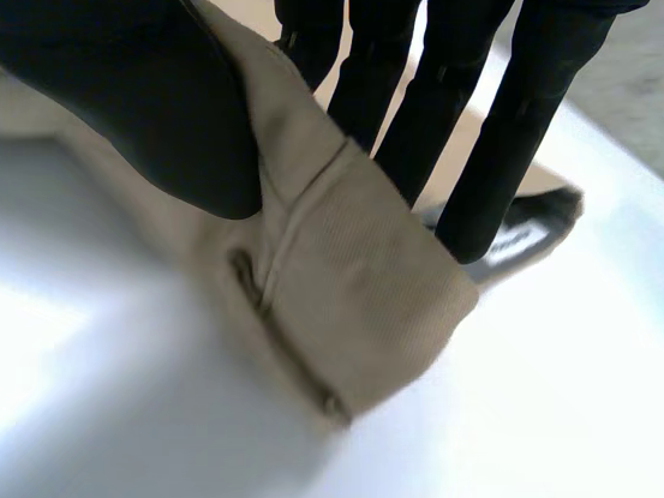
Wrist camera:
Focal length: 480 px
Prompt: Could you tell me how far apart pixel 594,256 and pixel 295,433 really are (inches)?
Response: 11.8

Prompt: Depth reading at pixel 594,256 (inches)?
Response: 14.5

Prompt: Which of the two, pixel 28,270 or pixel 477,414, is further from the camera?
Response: pixel 477,414

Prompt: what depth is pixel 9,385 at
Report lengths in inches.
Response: 5.4

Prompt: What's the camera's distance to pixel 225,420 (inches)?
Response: 6.3

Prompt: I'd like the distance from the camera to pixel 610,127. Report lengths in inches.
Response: 25.2

